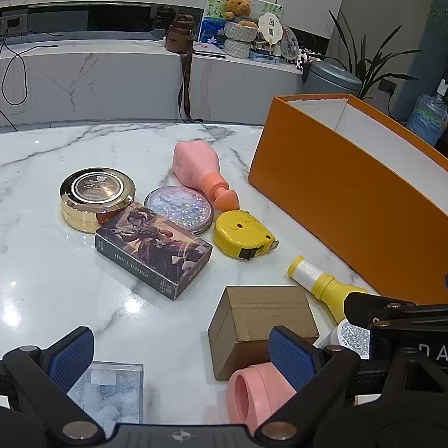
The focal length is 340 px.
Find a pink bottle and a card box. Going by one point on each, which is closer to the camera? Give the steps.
Pink bottle: at (200, 170), depth ≈ 34.6 cm
Card box: at (151, 249), depth ≈ 27.2 cm
Comparison: 27.2 < 34.6
Closer: card box
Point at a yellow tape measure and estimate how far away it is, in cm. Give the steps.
Position in the image: (242, 234)
Edge pixels: (218, 216), (260, 255)
Apparent size = √((260 - 218)² + (255 - 216)²) = 57 px
Physical size ≈ 5.3 cm
Distance from the camera = focal length · physical size / apparent size = 340 · 5.3 / 57 = 31.6 cm
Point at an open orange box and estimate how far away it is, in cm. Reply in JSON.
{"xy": [370, 202], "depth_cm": 28.3}
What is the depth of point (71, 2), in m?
1.145
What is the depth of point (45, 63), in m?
1.098
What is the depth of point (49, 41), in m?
1.214
